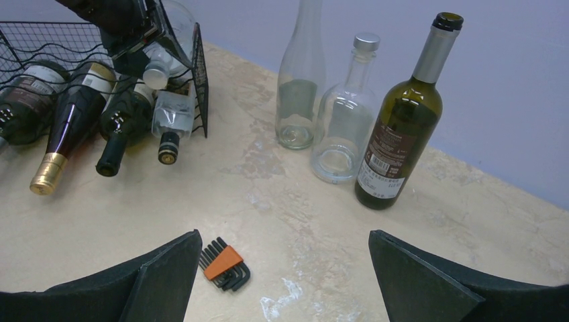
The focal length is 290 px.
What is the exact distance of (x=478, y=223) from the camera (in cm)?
47.5

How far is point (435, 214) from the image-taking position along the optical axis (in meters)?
0.48

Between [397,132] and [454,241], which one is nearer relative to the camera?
[397,132]

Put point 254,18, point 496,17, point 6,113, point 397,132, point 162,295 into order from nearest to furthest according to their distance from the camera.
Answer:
1. point 162,295
2. point 397,132
3. point 496,17
4. point 6,113
5. point 254,18

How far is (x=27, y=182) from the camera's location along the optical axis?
469mm

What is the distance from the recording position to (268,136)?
0.59m

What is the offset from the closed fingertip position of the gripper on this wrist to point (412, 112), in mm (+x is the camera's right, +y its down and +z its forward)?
(150, -99, 202)

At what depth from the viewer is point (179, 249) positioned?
0.12m

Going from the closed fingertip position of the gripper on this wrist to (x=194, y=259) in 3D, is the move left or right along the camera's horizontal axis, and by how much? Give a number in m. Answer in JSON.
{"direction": "left", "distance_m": 0.042}

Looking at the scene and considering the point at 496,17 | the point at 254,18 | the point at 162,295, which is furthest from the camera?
the point at 254,18

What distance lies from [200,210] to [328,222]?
0.20 metres

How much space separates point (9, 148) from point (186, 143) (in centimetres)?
30.8

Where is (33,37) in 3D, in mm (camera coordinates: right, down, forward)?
(-584, -290, 656)

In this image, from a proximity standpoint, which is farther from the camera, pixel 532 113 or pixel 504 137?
pixel 504 137

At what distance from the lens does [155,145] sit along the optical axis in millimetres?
551

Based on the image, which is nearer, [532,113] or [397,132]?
[397,132]

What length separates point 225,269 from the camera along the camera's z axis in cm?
38.2

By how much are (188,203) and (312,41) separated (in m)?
0.32

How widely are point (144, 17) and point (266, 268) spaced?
0.38 meters

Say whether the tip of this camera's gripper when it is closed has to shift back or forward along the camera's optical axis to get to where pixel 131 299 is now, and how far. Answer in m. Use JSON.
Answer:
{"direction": "back", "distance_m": 0.067}

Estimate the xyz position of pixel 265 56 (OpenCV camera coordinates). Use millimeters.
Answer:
(-65, -291, 784)

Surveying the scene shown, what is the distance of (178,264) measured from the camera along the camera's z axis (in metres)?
0.11

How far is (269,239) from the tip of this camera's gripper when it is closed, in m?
0.29

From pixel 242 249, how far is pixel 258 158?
18.6 centimetres

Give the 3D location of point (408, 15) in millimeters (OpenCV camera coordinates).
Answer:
(215, -268, 520)

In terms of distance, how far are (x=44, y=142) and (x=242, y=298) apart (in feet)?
1.57

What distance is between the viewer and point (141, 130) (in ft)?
1.68
